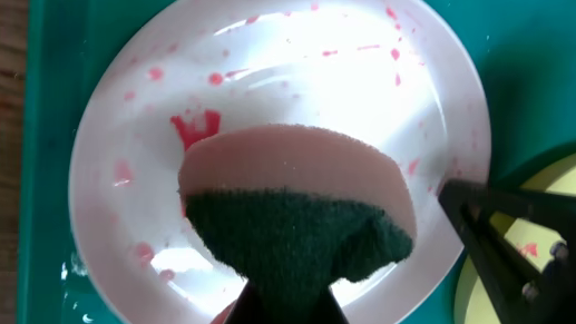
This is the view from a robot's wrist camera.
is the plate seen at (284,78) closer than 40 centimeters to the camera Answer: yep
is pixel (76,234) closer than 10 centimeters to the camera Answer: nope
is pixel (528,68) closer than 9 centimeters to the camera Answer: nope
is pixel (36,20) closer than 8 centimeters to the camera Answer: nope
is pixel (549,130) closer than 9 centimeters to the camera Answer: nope
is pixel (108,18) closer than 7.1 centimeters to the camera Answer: nope
